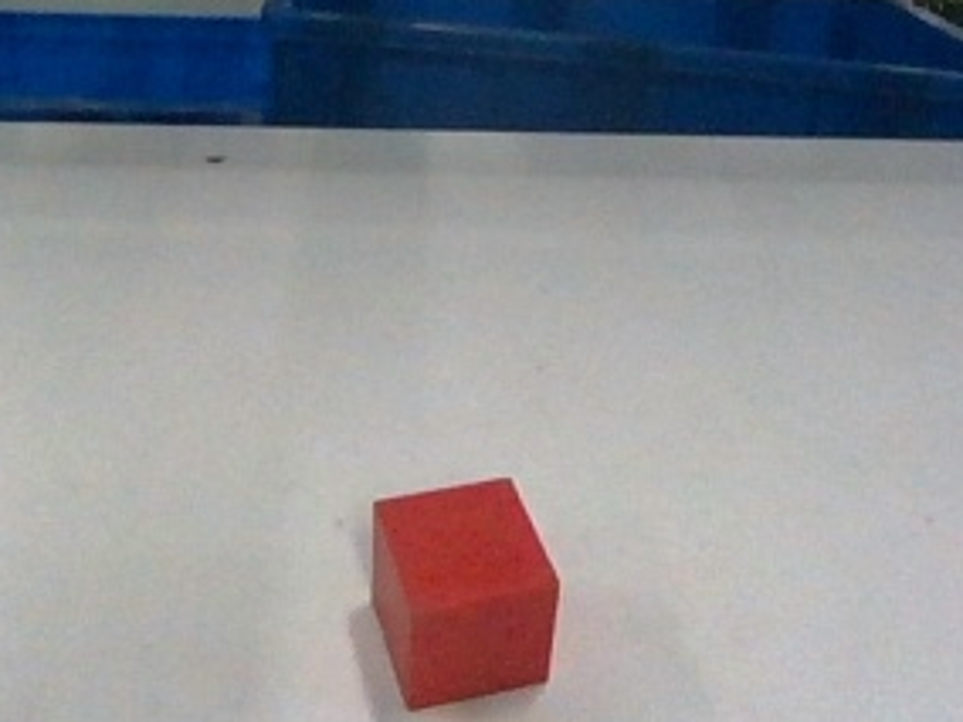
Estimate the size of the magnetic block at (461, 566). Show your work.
True span ~ 4.8 cm
Edges: (447, 490), (485, 697)
Span in pixels = sqrt((485 - 447)**2 + (697 - 490)**2) = 210 px
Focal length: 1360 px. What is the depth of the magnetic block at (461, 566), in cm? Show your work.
Depth = focal length * true span / span in pixels = 1360 * 4.8 / 210 = 31.1 cm
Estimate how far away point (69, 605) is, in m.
0.338
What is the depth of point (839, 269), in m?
0.477
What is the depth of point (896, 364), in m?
0.433
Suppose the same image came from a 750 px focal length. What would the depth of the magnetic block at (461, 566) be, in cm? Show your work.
Depth = focal length * true span / span in pixels = 750 * 4.8 / 210 = 17.1 cm
